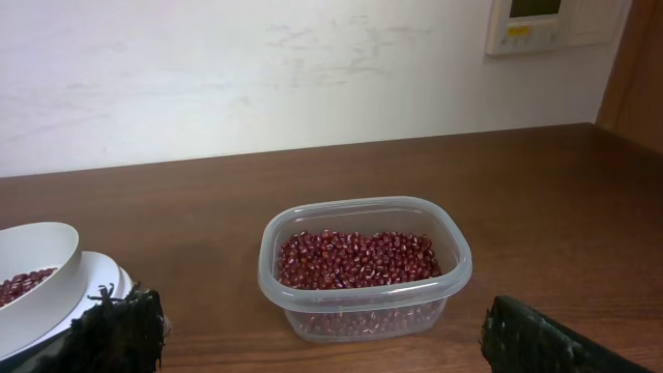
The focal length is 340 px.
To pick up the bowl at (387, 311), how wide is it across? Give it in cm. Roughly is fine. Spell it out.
fifteen centimetres
